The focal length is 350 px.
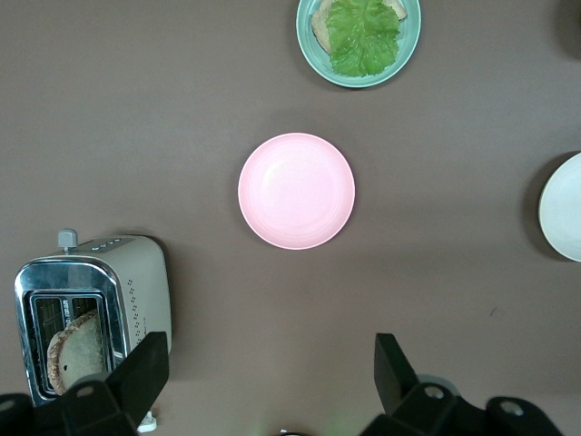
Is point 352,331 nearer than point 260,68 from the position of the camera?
No

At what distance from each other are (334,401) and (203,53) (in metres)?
0.684

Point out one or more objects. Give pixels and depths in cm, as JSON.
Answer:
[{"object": "pink plate", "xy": [296, 191], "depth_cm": 62.2}]

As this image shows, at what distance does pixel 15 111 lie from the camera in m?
0.618

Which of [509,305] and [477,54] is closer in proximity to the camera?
[477,54]

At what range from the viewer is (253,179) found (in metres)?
0.613

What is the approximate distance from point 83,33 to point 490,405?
2.448ft

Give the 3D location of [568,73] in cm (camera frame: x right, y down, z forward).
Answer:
(45.9, -24.8, 58.3)

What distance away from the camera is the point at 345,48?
56.3cm

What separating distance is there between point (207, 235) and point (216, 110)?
222mm

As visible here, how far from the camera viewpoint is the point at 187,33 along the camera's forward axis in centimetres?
59.1

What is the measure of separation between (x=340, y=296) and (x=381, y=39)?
443 mm

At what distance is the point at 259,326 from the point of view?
2.184ft

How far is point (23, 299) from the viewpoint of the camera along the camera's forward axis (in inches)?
18.67

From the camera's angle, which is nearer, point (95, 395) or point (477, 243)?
point (95, 395)

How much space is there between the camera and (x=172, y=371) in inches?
26.95

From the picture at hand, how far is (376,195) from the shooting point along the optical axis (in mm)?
624

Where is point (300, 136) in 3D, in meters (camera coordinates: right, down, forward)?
(0.013, -0.144, 0.596)
